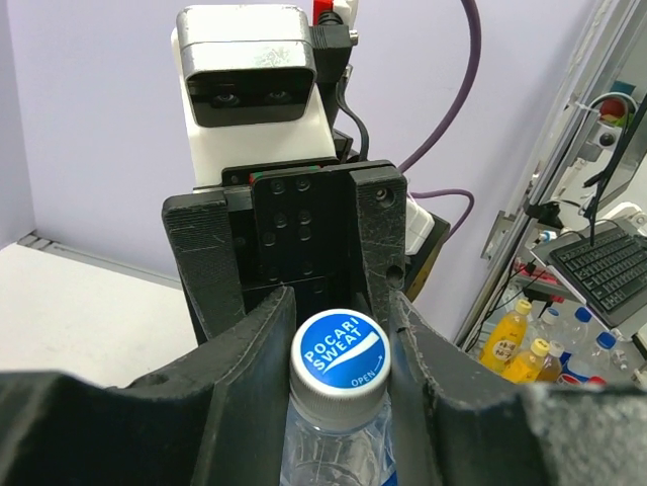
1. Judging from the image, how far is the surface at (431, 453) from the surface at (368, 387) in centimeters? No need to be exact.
About 6 cm.
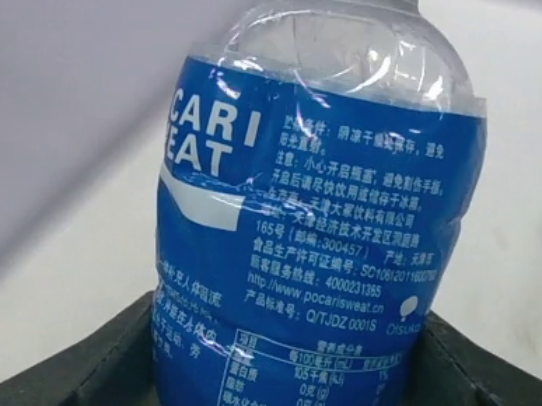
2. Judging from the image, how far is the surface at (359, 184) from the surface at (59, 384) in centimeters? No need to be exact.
About 6 cm.
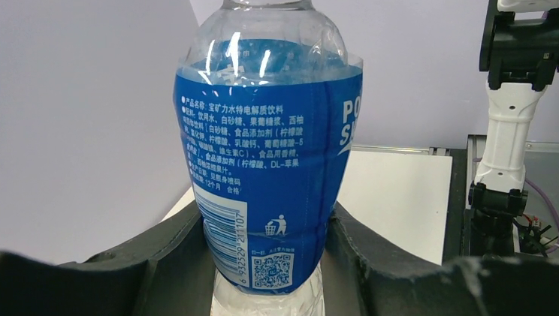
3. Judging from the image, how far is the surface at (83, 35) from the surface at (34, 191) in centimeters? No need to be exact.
About 33 cm.
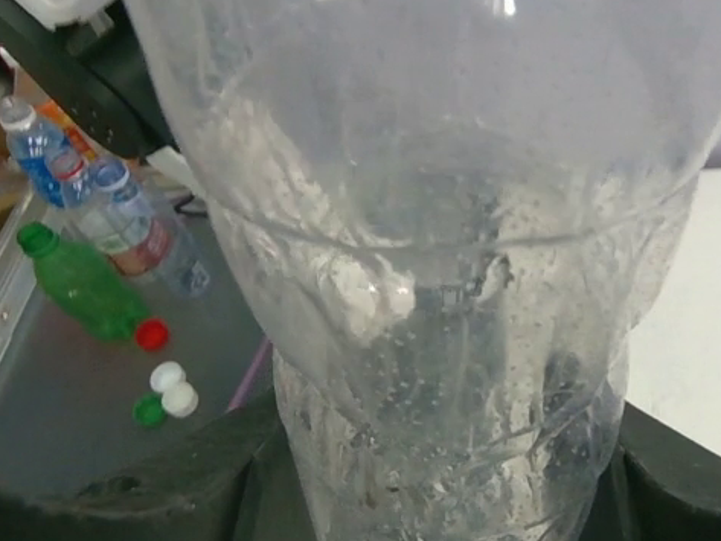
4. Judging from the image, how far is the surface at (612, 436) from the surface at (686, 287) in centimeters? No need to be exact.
About 60 cm.
